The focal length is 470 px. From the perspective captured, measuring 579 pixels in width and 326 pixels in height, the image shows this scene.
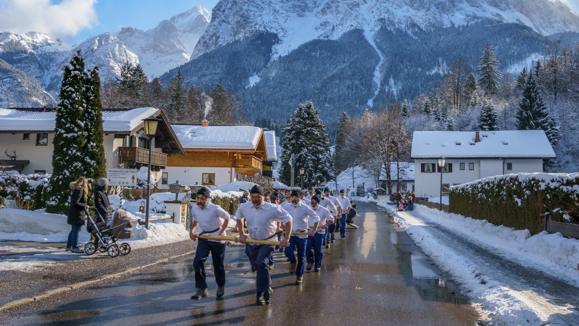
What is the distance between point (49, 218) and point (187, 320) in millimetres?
10894

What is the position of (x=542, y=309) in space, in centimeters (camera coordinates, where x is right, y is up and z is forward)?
(345, -199, 643)

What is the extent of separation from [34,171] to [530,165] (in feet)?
167

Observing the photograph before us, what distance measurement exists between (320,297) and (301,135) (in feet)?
182

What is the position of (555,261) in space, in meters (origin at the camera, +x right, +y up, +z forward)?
(5.95, -2.22, 10.59)

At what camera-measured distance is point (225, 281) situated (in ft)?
25.9

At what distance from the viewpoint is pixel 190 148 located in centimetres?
4019

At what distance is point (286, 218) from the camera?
764 centimetres

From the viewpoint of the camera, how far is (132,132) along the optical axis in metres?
28.1

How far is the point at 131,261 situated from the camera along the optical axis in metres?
10.8

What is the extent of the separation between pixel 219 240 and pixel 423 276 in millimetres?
4695

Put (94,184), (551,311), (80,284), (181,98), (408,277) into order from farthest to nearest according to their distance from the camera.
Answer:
(181,98)
(94,184)
(408,277)
(80,284)
(551,311)

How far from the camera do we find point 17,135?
2895 centimetres

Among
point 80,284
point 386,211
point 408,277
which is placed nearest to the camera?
point 80,284

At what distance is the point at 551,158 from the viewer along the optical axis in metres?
56.8

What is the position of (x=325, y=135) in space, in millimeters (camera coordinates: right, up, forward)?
(5128, 3961, 67875)

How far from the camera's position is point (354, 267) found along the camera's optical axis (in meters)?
10.9

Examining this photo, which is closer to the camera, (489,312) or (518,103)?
(489,312)

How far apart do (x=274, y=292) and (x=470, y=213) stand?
16.0 metres

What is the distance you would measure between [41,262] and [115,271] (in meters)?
1.82

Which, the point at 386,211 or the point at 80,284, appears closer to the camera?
the point at 80,284

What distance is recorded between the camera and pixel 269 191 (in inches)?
865
